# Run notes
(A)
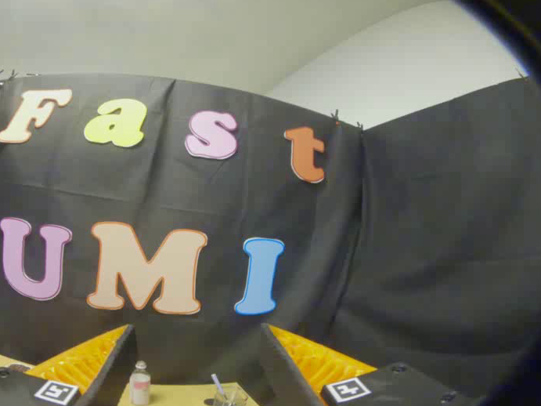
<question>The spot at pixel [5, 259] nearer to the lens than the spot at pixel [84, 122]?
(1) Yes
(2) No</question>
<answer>1</answer>
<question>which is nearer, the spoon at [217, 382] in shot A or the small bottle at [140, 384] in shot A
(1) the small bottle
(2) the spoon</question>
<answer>1</answer>
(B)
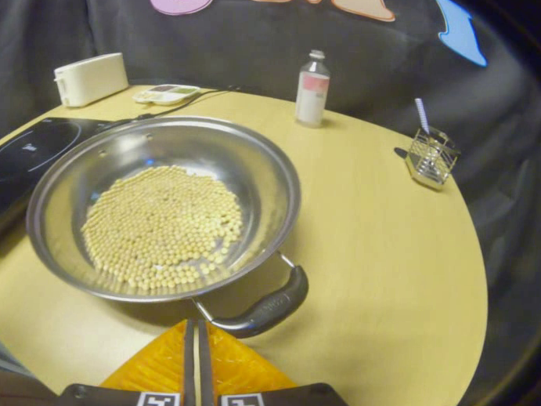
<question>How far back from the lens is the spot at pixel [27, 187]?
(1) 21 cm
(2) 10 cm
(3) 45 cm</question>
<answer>1</answer>
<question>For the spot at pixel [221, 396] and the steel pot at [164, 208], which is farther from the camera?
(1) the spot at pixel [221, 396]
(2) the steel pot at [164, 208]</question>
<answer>2</answer>
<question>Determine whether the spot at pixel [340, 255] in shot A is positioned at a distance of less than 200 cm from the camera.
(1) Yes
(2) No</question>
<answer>1</answer>
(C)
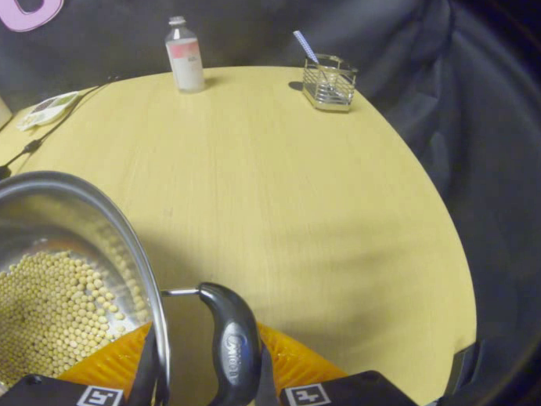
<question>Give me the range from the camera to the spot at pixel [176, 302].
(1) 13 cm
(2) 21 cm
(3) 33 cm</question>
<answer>2</answer>
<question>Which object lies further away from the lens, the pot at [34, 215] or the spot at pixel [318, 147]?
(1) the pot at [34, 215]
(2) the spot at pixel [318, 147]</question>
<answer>2</answer>
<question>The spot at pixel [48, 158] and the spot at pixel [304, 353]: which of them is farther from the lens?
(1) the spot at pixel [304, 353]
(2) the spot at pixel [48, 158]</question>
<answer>2</answer>
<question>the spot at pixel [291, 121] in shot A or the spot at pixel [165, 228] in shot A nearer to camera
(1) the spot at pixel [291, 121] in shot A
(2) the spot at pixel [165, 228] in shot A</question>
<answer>2</answer>
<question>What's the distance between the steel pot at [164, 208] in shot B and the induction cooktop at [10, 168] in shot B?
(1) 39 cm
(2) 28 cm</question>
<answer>2</answer>
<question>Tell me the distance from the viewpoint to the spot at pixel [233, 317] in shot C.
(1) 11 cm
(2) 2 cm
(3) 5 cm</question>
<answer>1</answer>
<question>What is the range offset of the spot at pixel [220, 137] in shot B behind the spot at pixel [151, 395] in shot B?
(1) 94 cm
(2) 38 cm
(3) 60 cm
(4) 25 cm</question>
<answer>4</answer>
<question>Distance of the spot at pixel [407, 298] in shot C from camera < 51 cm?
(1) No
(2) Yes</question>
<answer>2</answer>
